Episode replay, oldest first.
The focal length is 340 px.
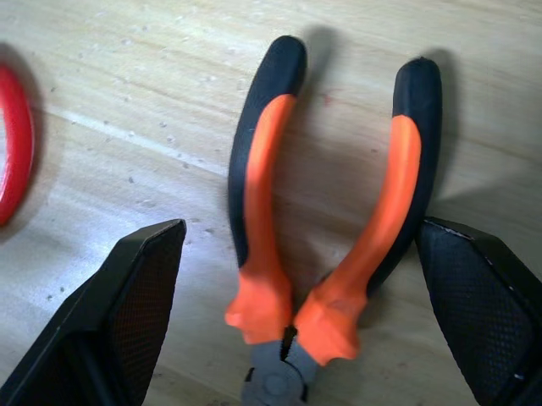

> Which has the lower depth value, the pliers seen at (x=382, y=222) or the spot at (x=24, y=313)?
the pliers seen at (x=382, y=222)
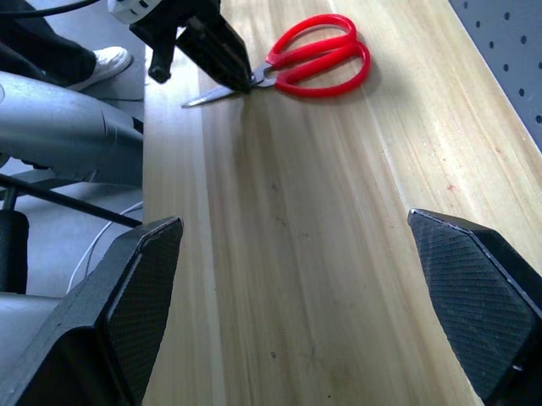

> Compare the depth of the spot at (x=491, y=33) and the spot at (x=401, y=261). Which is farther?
the spot at (x=491, y=33)
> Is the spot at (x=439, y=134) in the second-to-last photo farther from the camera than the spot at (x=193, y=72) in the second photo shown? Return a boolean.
false
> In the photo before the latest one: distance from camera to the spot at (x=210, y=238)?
12.1 cm
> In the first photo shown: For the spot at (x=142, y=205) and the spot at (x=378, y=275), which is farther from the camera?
the spot at (x=142, y=205)
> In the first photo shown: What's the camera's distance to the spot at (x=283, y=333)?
10.2 cm
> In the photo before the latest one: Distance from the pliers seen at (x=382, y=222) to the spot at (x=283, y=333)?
4.5 cm
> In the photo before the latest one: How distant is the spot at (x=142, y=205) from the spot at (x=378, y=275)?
8.6 cm
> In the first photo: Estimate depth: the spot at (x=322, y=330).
9.6 cm
